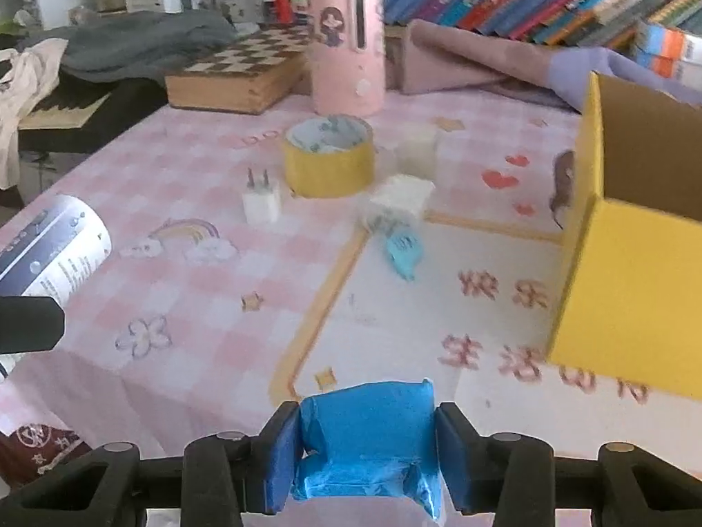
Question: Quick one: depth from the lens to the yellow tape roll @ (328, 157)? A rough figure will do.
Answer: Roughly 42 centimetres

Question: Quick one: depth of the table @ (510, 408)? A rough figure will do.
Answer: Roughly 28 centimetres

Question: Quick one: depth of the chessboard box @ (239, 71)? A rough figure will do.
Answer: Roughly 58 centimetres

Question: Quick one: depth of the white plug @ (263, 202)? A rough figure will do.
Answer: Roughly 41 centimetres

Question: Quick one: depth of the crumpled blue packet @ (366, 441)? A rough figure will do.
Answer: Roughly 13 centimetres

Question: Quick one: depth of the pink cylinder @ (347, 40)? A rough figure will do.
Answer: Roughly 51 centimetres

